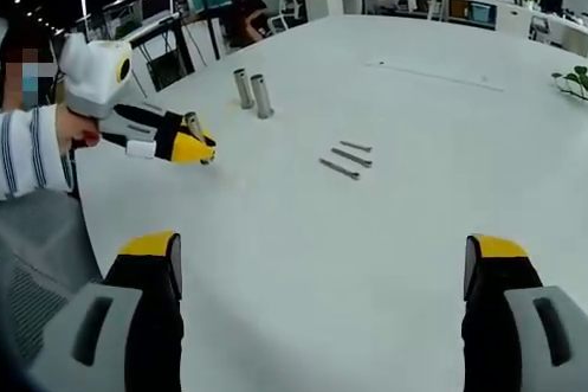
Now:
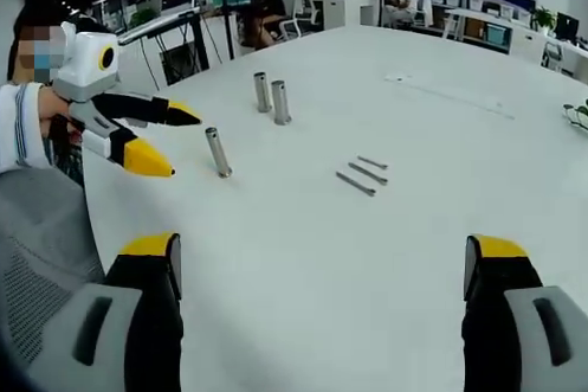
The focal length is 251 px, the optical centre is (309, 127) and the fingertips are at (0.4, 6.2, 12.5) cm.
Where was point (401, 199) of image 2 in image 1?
[386, 181]
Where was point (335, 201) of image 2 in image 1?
[321, 189]
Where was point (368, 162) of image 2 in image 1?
[351, 146]
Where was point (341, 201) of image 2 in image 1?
[327, 188]
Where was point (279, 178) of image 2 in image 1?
[265, 170]
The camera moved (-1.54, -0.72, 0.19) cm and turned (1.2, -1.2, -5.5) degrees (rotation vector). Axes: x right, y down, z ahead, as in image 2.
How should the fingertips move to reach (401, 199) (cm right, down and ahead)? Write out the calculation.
In image 1: (386, 181)
Lens distortion: too large to triangulate
Estimated depth ≈ 23.6 cm
Right of the camera ≈ 9.3 cm
Down from the camera ≈ 7.3 cm
Offset = (right, down, depth) − fingertips = (9.3, 7.3, 23.6) − (0.4, 6.2, 12.5) = (8.9, 1.1, 11.1) cm
Between the fingers? no
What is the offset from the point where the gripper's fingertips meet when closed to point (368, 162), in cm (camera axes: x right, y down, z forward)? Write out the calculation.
In image 1: (351, 146)
Lens distortion: small
Without the rotation = (351, 146) rotated by (-1.2, 1.2, 5.5) degrees = (354, 156)
Shift in x = 354 − 368 = -14 px
Pixels from centre = 354 − 309 = 45 px
Depth = (focal length × move right − pixels from centre × move ahead) ÷ shift = (251 × (-1.54) − 45 × 0.19) ÷ (-14) = (-386.54 − 8.55) ÷ (-14) = -395.09 ÷ (-14) = 28.2 cm
Right of the camera = (x − centre x) × depth ÷ focal length = (368 − 309) × 28.2 ÷ 251 = 6.6 cm
Down from the camera = (y − centre y) × depth ÷ focal length = (162 − 127) × 28.2 ÷ 251 = 3.9 cm
Offset = (right, down, depth) − fingertips = (6.6, 3.9, 28.2) − (0.4, 6.2, 12.5) = (6.2, -2.3, 15.7) cm
Between the fingers? no
